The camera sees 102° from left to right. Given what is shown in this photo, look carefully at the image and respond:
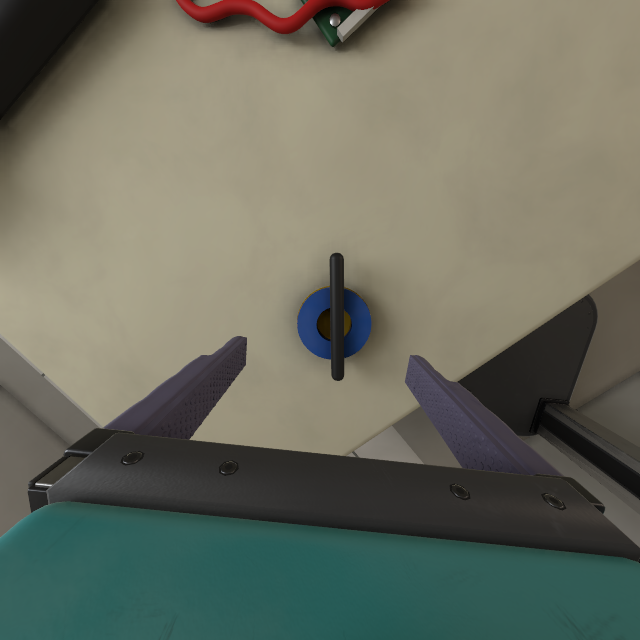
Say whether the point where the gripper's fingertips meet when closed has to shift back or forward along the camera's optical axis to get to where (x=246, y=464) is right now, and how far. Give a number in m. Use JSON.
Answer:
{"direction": "back", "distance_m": 0.140}

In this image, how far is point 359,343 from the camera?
351 millimetres

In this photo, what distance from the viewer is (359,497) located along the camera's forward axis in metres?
0.060

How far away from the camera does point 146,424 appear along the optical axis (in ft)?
0.302

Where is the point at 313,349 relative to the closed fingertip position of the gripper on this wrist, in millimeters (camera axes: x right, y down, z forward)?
(-15, 9, 148)

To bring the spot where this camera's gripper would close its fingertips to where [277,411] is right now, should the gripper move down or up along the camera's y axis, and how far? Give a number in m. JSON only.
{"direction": "down", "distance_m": 0.113}

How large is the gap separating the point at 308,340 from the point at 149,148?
319mm

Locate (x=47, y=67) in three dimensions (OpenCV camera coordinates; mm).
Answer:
(-328, -304, 309)

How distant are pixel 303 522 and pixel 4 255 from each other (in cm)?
54.9

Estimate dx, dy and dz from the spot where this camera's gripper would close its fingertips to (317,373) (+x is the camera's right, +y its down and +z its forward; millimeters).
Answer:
(-10, 50, 186)

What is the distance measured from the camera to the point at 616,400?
113.2cm

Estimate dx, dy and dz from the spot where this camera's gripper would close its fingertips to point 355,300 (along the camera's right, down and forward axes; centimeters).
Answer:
(4.1, -5.8, 13.2)

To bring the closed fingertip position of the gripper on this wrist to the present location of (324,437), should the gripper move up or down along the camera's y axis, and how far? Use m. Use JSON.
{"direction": "down", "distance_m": 0.158}

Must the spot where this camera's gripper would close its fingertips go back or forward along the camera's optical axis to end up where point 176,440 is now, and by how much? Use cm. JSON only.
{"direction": "back", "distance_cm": 13.4}

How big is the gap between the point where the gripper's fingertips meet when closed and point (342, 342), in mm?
131

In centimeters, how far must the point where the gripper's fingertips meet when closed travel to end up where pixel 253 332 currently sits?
20.2

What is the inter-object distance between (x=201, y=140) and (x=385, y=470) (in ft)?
1.330

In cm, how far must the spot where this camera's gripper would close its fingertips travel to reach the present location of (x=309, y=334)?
14.5

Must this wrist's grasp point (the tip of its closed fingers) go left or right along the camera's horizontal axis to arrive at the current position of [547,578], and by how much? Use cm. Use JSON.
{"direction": "right", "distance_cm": 3.6}

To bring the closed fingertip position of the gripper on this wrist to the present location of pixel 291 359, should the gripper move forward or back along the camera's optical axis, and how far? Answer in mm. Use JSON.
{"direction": "forward", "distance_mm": 181}
